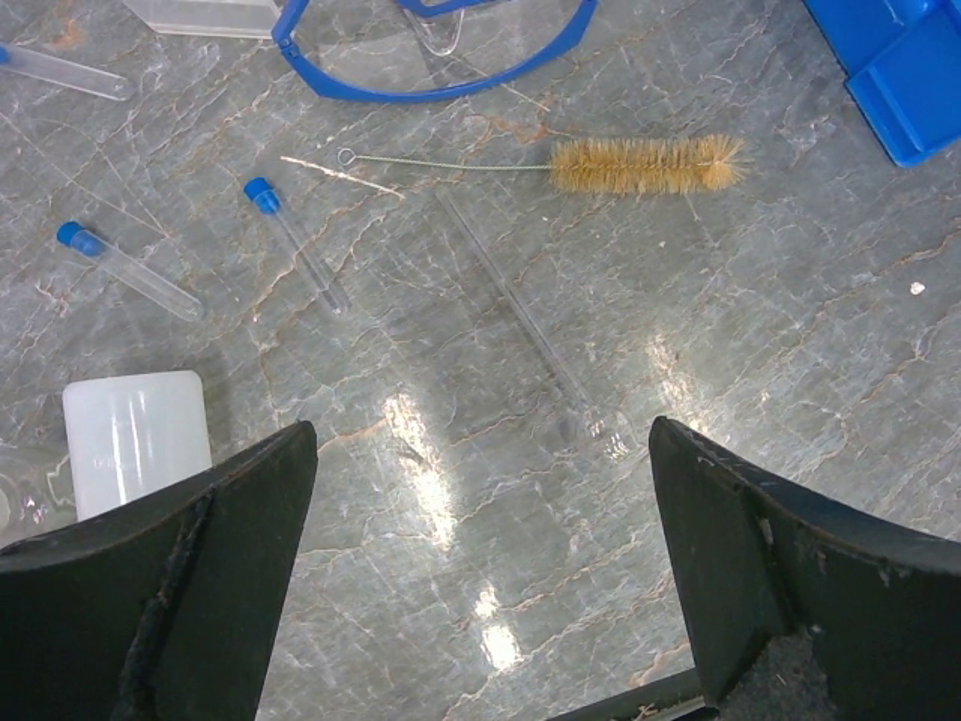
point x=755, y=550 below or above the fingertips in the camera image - below
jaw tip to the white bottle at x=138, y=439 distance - 8 inches
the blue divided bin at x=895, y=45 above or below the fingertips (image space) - above
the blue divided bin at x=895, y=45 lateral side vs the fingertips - right
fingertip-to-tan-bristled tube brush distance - 8 inches
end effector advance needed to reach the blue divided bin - 8 inches
